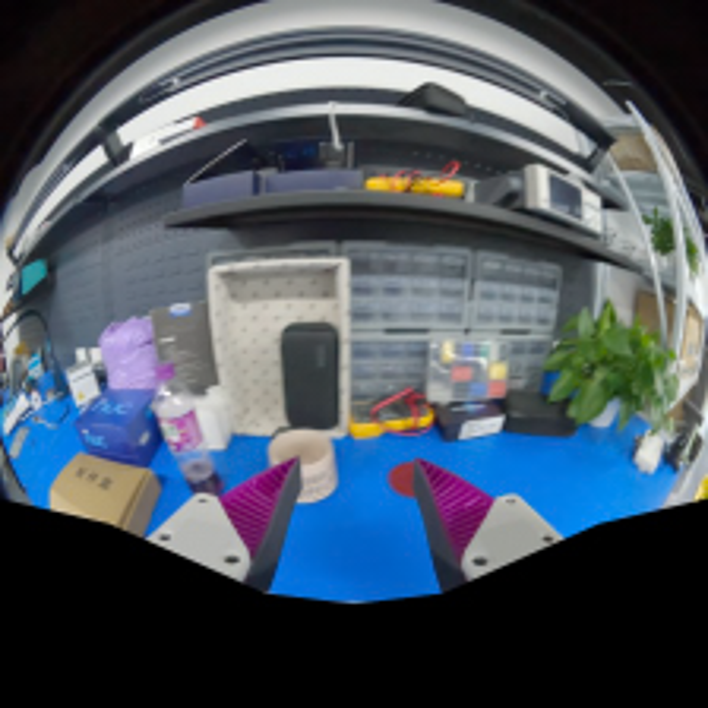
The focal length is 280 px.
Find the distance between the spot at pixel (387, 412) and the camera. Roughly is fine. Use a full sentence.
The spot at pixel (387, 412) is at a depth of 56 cm.

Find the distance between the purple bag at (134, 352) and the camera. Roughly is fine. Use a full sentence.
The purple bag at (134, 352) is at a depth of 48 cm.

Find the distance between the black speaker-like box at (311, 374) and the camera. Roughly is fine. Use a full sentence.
The black speaker-like box at (311, 374) is at a depth of 50 cm.

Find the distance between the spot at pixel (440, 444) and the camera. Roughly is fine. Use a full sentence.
The spot at pixel (440, 444) is at a depth of 52 cm.

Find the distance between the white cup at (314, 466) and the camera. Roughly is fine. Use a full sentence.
The white cup at (314, 466) is at a depth of 36 cm.

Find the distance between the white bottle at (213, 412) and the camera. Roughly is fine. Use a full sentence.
The white bottle at (213, 412) is at a depth of 46 cm.

